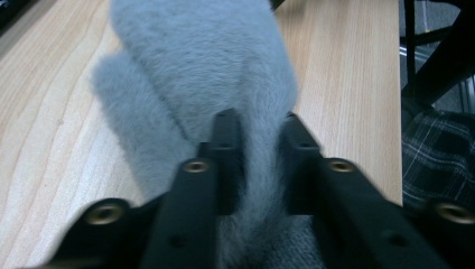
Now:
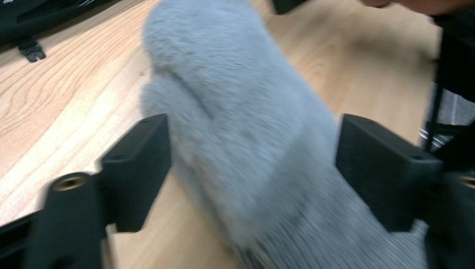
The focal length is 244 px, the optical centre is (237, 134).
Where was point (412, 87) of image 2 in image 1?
[377, 23]
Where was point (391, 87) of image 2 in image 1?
[354, 31]
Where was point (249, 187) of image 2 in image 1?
hidden
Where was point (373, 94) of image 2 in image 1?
[336, 47]
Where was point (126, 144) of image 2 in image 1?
on the gripper
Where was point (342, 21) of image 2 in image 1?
out of view
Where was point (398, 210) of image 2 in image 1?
on the gripper
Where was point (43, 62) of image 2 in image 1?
out of view
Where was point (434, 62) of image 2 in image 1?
out of view
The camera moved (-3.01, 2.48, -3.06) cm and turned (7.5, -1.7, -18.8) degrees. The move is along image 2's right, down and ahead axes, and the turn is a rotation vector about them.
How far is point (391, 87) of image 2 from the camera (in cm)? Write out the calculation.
Same point in image 1: (354, 31)
Lens distortion: small
With the camera's turn undone = (354, 31) rotated by (-7.5, 1.7, 18.8) degrees = (380, 108)
Shift in y = 108 - 87 = 21 px
Pixels from centre = 108 - 134 = -26 px
Depth = (focal length × move down - pixels from centre × move ahead) / shift = (244 × 2.48 - (-26) × (-3.06)) / 21 = (605.12 - 79.56) / 21 = 525.56 / 21 = 25.0 cm
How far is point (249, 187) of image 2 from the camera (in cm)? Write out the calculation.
Same point in image 1: hidden, so can't triangulate
Estimated depth ≈ 11.9 cm
